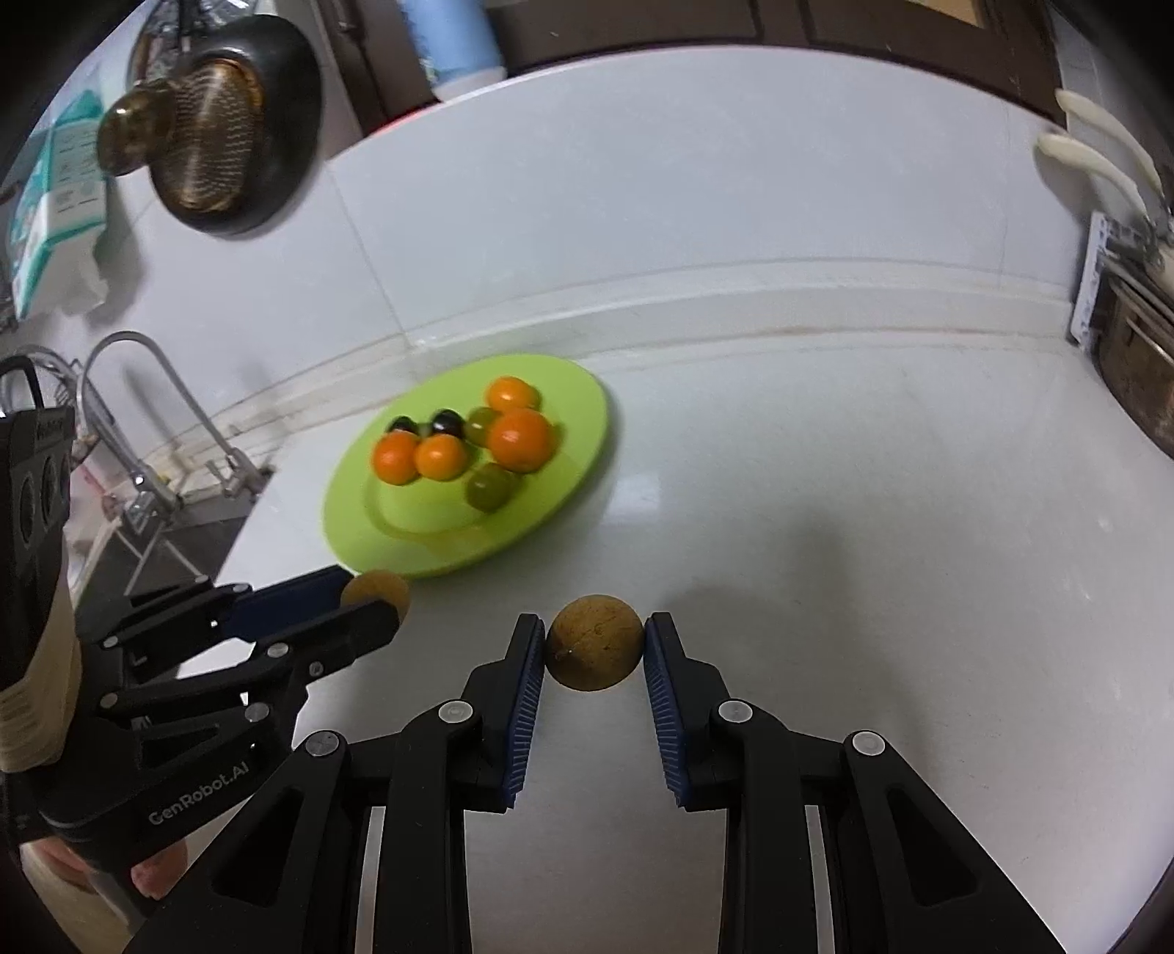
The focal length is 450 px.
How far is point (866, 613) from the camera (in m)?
0.176
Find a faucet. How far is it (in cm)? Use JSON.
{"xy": [242, 478], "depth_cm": 37.8}
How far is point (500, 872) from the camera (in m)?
0.135
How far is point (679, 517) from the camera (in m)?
0.239
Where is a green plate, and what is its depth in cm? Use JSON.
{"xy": [422, 528], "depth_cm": 27.1}
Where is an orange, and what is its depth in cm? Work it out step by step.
Pixel: (519, 442)
Endpoints: (498, 417), (544, 463)
Size in the image = sqrt((544 - 498)**2 + (463 - 417)**2) = 65 px
Real size ~ 3.9 cm
Depth = focal length * real size / size in the image = 450 * 3.9 / 65 = 27.0 cm
